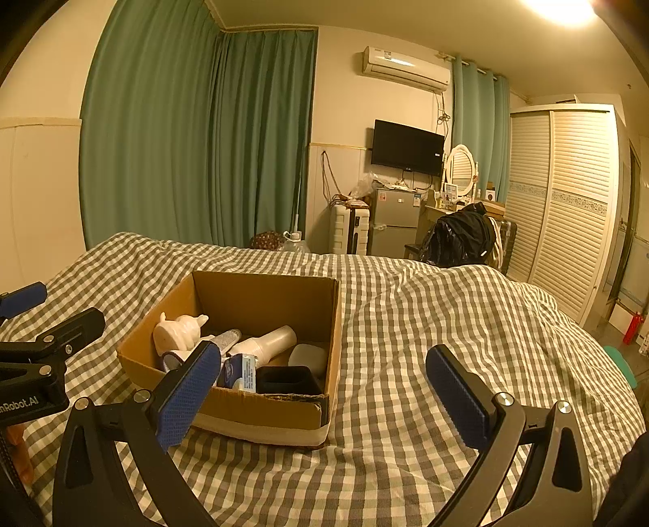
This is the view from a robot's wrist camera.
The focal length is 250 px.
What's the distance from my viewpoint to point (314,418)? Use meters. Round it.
Estimated at 0.17 m.

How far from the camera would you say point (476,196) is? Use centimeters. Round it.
Roughly 216 cm.

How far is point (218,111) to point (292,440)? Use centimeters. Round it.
roughly 242 cm

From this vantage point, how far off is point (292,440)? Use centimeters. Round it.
Maybe 19 cm.

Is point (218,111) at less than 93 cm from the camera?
No.

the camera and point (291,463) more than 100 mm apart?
Yes.

